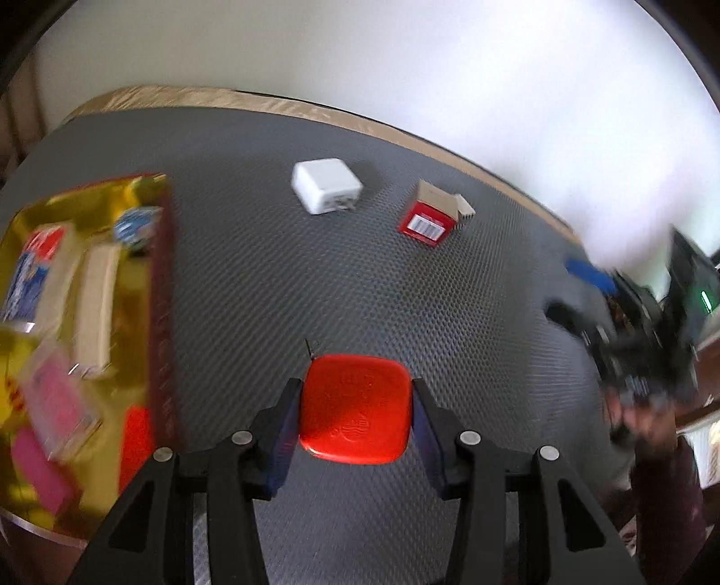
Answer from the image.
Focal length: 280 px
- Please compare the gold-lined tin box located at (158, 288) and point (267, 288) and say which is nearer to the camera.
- The gold-lined tin box located at (158, 288)
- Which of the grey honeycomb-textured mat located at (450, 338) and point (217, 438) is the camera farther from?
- The grey honeycomb-textured mat located at (450, 338)
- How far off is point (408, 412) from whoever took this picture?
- 0.105m
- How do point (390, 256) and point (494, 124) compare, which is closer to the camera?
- Point (390, 256)
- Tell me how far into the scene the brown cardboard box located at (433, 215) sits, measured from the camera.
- 0.235m
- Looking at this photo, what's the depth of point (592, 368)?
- 0.300m
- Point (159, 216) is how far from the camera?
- 0.153m
